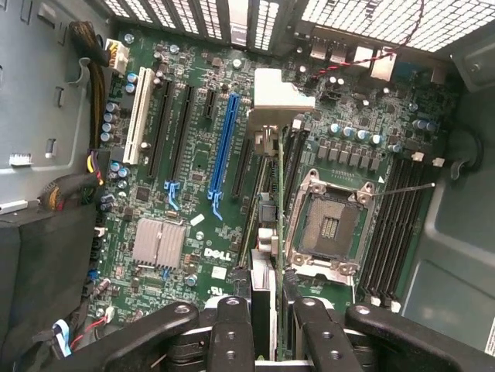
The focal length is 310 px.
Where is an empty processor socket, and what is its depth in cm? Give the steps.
Pixel: (329, 225)
Opposite edges: (322, 257), (337, 196)
Apparent size = sqrt((337 - 322)**2 + (257 - 196)**2) = 63 px
Actual size ~ 6.2 cm
Depth = focal length * actual size / apparent size = 310 * 6.2 / 63 = 30.5 cm
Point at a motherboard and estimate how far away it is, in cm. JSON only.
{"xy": [186, 255], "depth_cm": 29.7}
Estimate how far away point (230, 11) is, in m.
0.212
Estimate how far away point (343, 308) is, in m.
0.307
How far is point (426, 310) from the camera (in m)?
0.271
